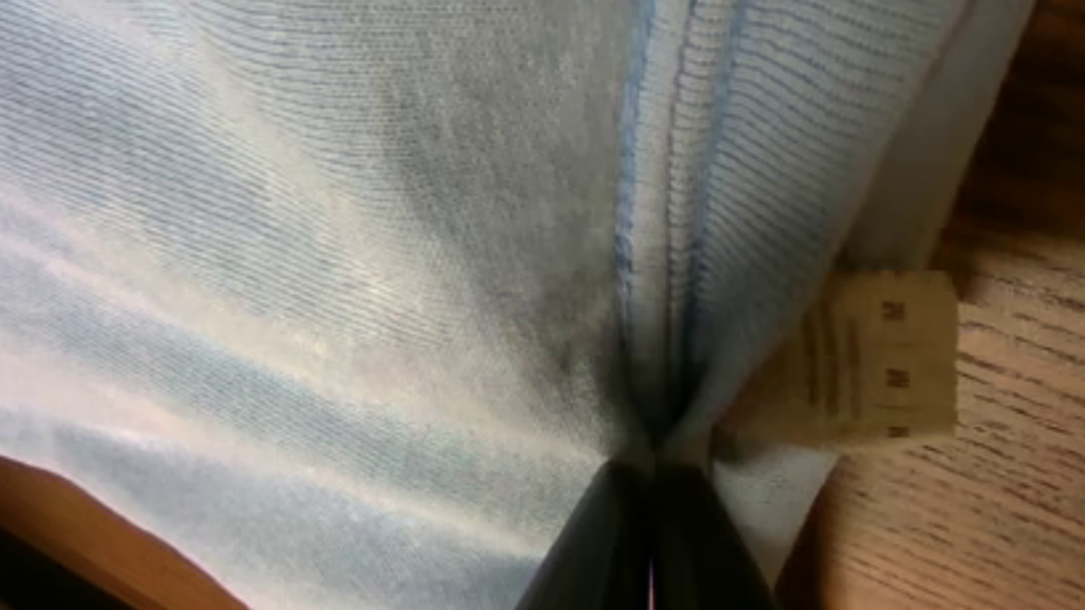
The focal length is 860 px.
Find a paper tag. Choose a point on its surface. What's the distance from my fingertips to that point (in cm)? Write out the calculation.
Where the fingertips would meet: pixel (646, 508), depth ≈ 9.5 cm
Paper tag: pixel (852, 391), depth ≈ 9.3 cm
Ahead = object depth - fingertip depth = 9.3 - 9.5 = -0.2 cm
Right of the fingertips ≈ 2.2 cm
Down from the fingertips ≈ -1.3 cm
Total distance = √(ahead² + right² + down²) = √((-0.2)² + 2.2² + (-1.3)²) = 2.6 cm
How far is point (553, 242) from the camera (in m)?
0.101
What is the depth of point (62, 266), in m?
0.165
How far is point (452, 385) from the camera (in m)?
0.122
